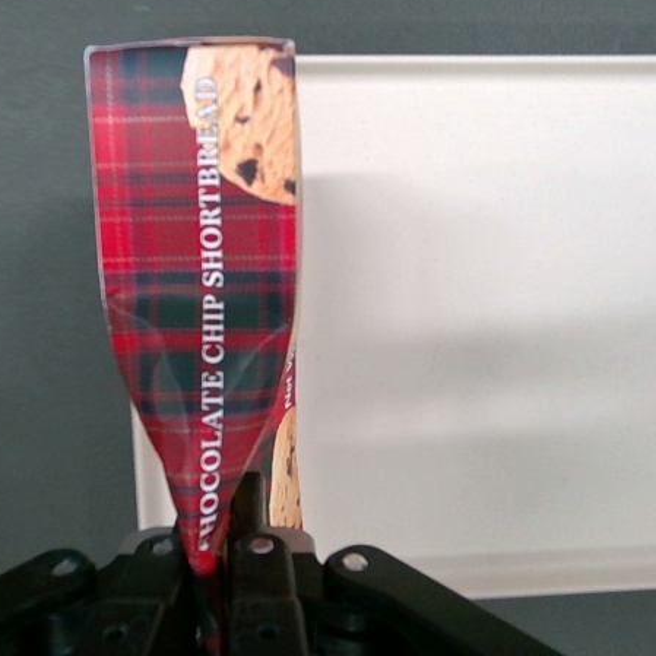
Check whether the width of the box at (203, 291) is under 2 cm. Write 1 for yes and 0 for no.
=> 0
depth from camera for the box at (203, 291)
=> 0.108 m
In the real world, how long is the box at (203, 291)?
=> 0.099 m
